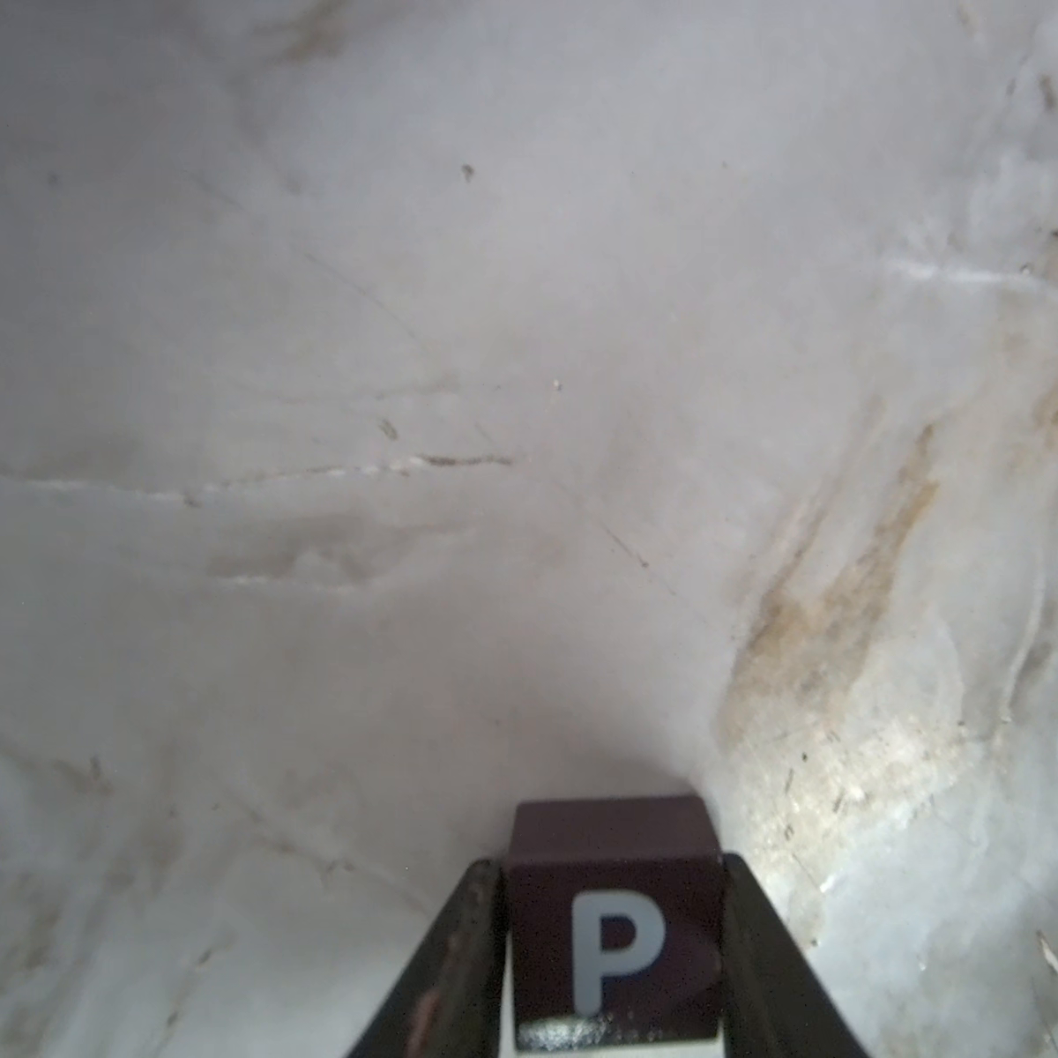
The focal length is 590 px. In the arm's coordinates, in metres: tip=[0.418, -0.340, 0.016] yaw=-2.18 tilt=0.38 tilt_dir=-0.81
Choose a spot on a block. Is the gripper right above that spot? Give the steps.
Block: at (612, 868)
Going straight down, the gripper lands at: (611, 882)
Offset right in the picture ≈ -0.001 m
Offset up in the picture ≈ 0.010 m
Picture right, in the arm's axes = (cos(yaw), sin(yaw)) = (cos(-2.18), sin(-2.18)) = (-0.572, -0.820)
Picture up, in the arm's axes = (-sin(yaw), cos(yaw)) = (0.820, -0.572)
Move = offset right * picture right + offset up * picture up = -0.001 * (-0.572, -0.820) + 0.010 * (0.820, -0.572) = (0.009, -0.005) m
New position = tip + move = (0.418, -0.340) + (0.009, -0.005) = (0.427, -0.345) m
Length of the move = sqrt(0.009^2 + (-0.005)^2) = 0.010 m
Lined up (within 0.02 m)? 0.010 < 0.02, so yes
